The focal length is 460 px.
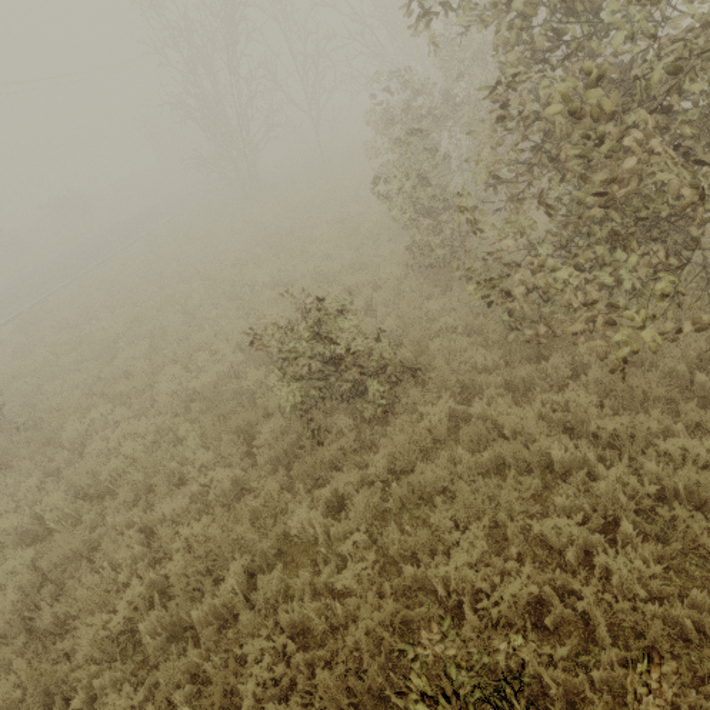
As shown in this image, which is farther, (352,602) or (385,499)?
(385,499)

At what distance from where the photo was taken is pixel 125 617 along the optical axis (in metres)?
5.81

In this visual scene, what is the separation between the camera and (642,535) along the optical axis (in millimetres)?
4594

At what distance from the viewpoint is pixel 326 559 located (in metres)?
5.75

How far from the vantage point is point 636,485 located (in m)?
4.96

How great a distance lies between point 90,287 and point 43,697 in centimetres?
1655

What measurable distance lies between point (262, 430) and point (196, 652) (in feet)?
9.56

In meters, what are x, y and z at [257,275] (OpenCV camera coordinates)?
(-2.82, -2.34, 12.93)

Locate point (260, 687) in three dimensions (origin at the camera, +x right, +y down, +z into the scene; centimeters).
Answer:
(-91, 313, 449)

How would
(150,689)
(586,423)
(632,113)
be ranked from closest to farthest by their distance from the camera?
(632,113) → (150,689) → (586,423)

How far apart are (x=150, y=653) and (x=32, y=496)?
14.2ft

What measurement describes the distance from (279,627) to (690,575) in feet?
13.3

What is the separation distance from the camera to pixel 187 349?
10911mm

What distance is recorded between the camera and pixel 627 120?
4.31m

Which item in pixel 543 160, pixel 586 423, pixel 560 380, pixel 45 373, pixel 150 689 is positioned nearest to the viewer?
pixel 150 689

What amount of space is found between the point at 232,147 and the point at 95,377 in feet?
51.4

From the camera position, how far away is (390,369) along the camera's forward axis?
6.91 meters

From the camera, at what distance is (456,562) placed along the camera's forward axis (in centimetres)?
486

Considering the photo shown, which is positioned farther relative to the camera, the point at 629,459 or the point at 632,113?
the point at 629,459

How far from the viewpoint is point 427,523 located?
577 centimetres

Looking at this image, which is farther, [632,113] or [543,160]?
[543,160]

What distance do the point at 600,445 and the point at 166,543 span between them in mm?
5871

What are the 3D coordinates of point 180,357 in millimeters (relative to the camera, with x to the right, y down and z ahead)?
(-4208, 38, 10808)
